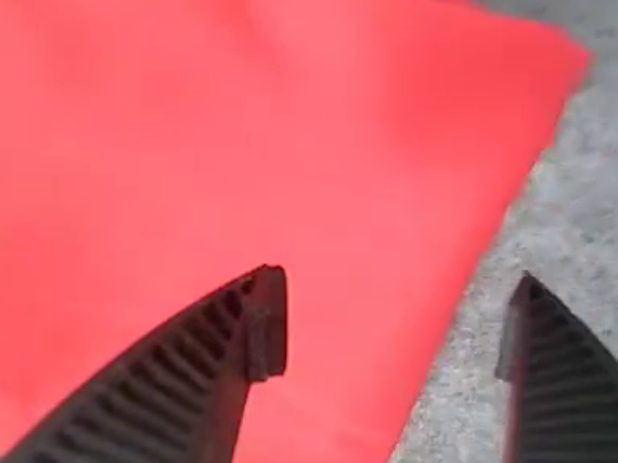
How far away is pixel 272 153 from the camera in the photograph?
186 millimetres

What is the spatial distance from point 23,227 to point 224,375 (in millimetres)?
114

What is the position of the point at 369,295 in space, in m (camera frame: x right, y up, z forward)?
(0.017, -0.018, 0.203)

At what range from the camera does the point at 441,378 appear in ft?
0.70

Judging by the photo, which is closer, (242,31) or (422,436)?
(242,31)

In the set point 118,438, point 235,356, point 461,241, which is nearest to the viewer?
point 118,438

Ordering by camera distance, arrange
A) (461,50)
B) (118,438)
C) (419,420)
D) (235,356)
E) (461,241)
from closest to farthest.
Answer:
(118,438) < (235,356) < (461,50) < (461,241) < (419,420)

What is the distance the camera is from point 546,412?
95mm

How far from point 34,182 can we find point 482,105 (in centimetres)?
11.7

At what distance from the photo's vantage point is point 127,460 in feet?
0.29

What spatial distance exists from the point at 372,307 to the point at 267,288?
0.263 ft

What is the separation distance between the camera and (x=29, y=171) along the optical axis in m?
0.19

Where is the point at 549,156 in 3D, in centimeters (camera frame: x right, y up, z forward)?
(6.2, 1.9, 18.3)

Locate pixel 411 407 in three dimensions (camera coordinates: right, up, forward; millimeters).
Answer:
(30, -52, 219)

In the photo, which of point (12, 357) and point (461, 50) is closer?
point (461, 50)

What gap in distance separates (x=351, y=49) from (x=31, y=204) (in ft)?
0.31

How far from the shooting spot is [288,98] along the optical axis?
179 millimetres

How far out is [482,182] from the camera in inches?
7.23

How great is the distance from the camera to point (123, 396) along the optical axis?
99 millimetres

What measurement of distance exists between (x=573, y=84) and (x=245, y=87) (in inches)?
3.15

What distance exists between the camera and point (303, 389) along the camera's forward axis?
0.715 ft

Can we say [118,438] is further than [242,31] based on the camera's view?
No

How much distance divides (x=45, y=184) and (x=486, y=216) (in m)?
0.12
